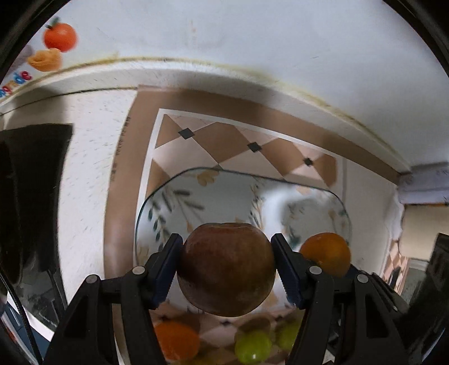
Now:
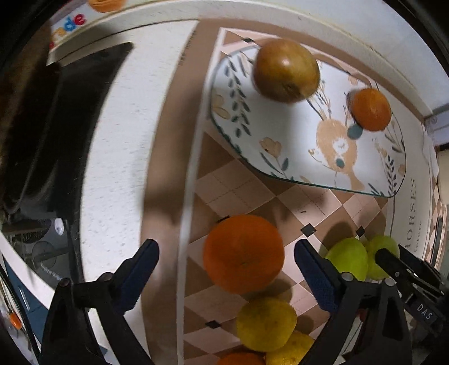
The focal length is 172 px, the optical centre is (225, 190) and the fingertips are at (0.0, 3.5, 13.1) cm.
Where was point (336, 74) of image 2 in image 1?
[281, 190]
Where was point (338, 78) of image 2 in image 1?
[282, 192]
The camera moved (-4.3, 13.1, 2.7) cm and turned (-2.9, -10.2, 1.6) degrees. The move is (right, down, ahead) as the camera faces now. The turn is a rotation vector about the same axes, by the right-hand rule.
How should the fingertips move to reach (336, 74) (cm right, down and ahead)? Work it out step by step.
Same point in image 1: (281, 190)
Lens distortion: too large to triangulate
Estimated depth: about 14.5 cm
Right of the camera: about 13.9 cm
Down from the camera: about -14.6 cm
Offset = (right, down, depth) - fingertips = (13.9, -14.6, 14.5) - (0.0, 3.5, 13.1) = (13.9, -18.1, 1.4) cm
Would the fingertips close on that exact spot? no
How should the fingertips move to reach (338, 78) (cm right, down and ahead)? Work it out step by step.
Same point in image 1: (282, 192)
Lens distortion: too large to triangulate
Estimated depth: about 14.8 cm
Right of the camera: about 14.2 cm
Down from the camera: about -14.2 cm
Offset = (right, down, depth) - fingertips = (14.2, -14.2, 14.8) - (0.0, 3.5, 13.1) = (14.2, -17.7, 1.7) cm
Would the fingertips close on that exact spot? no
